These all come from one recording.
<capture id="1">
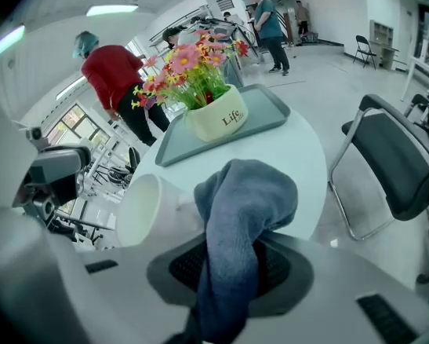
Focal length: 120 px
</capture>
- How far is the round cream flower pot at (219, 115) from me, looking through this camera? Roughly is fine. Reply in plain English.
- Roughly 20 cm from the viewpoint.
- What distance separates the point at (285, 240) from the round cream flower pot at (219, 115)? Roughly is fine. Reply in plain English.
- 21 cm
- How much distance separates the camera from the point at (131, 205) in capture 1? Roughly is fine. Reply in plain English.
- 12 cm.
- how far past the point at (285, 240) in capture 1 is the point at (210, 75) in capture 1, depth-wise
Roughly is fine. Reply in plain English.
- 9 cm farther.
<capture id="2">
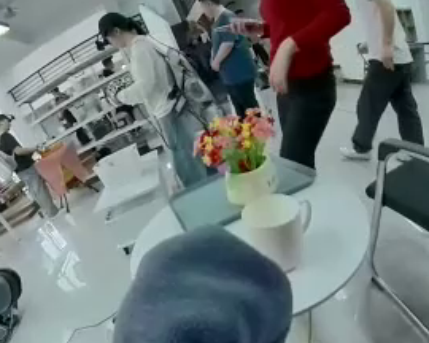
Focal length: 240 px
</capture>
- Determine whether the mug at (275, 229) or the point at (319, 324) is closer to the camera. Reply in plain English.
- That's the mug at (275, 229).
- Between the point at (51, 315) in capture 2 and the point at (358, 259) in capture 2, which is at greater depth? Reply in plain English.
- It's the point at (51, 315) in capture 2.
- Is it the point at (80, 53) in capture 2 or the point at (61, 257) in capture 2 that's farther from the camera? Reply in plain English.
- The farther one is the point at (80, 53) in capture 2.
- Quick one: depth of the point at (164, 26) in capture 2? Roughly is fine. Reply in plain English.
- Approximately 450 cm.
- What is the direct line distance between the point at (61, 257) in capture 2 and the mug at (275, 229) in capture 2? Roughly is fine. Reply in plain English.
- Approximately 225 cm.
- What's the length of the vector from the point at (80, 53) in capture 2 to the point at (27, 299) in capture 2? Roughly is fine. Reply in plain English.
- My estimate is 431 cm.
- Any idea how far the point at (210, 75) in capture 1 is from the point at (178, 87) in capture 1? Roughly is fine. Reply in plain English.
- Close to 6 cm.
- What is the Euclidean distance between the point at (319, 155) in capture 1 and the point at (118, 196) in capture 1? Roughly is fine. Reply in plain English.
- About 241 cm.
